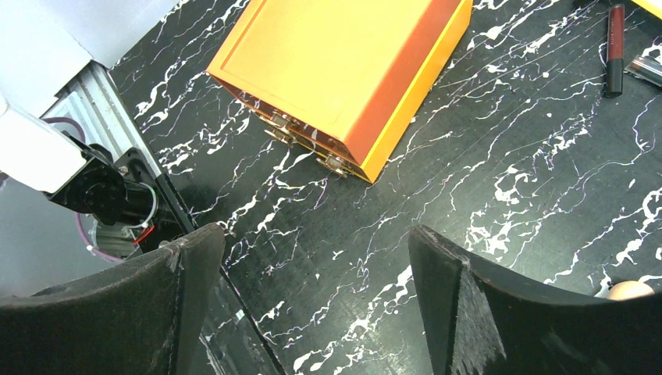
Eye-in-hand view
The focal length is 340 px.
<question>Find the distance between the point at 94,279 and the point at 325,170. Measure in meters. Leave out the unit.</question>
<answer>0.350</answer>
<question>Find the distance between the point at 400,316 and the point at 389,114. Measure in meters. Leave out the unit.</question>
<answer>0.214</answer>
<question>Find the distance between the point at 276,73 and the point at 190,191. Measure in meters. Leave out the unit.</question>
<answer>0.256</answer>
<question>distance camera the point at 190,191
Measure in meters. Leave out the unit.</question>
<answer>0.479</answer>
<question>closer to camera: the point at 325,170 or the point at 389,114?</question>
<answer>point at 389,114</answer>
